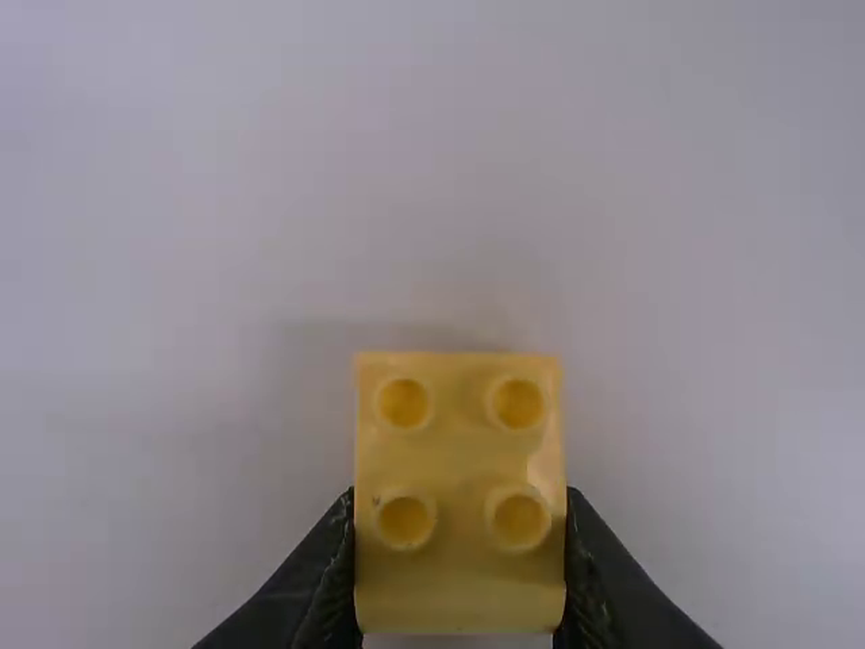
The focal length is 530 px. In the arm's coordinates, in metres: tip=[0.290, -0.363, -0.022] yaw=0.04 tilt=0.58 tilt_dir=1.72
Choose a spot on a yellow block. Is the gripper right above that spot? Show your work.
Yellow block: at (461, 459)
Going straight down, the gripper lands at: (446, 521)
Error right in the picture: about 0.004 m
Error up in the picture: about 0.013 m
Picture right, in the arm's axes = (cos(yaw), sin(yaw)) = (cos(0.04), sin(0.04)) = (0.999, 0.040)
Picture up, in the arm's axes = (-sin(yaw), cos(yaw)) = (-0.040, 0.999)
Move = error right * picture right + error up * picture up = 0.004 * (0.999, 0.040) + 0.013 * (-0.040, 0.999) = (0.003, 0.013) m
Goal = tip + move = (0.290, -0.363) + (0.003, 0.013) = (0.293, -0.350) m
Distance to move = sqrt(0.003^2 + 0.013^2) = 0.013 m
Lined up (within 0.02 m)? 0.013 < 0.02, so yes
